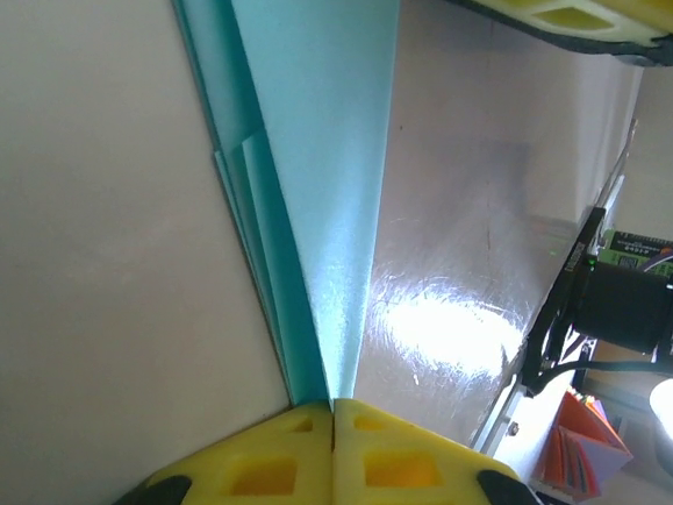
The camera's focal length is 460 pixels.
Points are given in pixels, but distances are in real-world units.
Input: what is distance between pixel (431,285) and pixel (417,16)
Use a full sentence.
Output: A straight line from pixel (431,285) to pixel (417,16) would be 7.3 centimetres long.
Input: whats closer to the camera pixel (628,388) or pixel (614,267)
Use a full sentence.
Output: Weighing pixel (628,388) against pixel (614,267) for camera distance, the nearer is pixel (614,267).
Input: Check whether the distance from the camera to pixel (431,285) exceeds 7 centimetres. Write 1 for yes and 0 for no.
Output: 1
Input: Tell me if pixel (363,62) is beyond 20 centimetres from the camera. Write 1 for yes and 0 for no.
Output: 0
Input: Determine the distance from pixel (628,388) to pixel (363,62). Use a full sentence.
Output: In the real scene, pixel (628,388) and pixel (363,62) are separated by 104.4 centimetres, point to point.
Input: Order pixel (417,16) and pixel (220,184) by distance to the camera: which is closest? Use a full sentence.
Output: For pixel (417,16) versus pixel (220,184), closer to the camera is pixel (220,184).
